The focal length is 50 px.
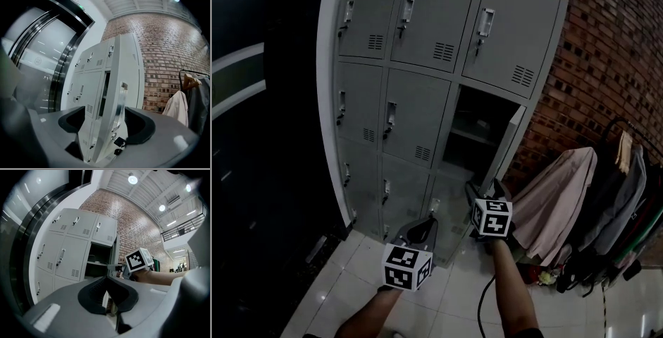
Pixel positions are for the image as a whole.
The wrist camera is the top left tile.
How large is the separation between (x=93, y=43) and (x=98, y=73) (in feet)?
3.75

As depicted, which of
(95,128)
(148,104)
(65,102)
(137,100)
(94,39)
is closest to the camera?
(137,100)

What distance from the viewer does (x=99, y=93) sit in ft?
1.25

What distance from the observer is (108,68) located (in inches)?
15.82

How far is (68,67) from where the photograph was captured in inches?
26.01

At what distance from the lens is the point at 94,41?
110.6cm

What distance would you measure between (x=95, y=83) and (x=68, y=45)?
1.06 meters

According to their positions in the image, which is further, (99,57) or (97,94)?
(99,57)

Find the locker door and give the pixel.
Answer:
(113,98)

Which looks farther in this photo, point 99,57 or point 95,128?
point 99,57

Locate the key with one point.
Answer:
(119, 142)

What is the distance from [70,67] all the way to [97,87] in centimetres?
63.0

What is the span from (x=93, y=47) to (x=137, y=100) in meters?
0.84

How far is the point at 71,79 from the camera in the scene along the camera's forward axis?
2.336 ft

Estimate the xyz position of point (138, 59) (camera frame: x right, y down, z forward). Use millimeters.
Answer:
(234, -169, 292)

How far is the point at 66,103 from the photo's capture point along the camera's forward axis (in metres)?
0.64

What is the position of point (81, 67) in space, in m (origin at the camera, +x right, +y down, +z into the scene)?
(-0.322, -0.209, 0.634)

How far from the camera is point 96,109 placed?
362 mm

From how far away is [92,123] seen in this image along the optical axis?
344mm
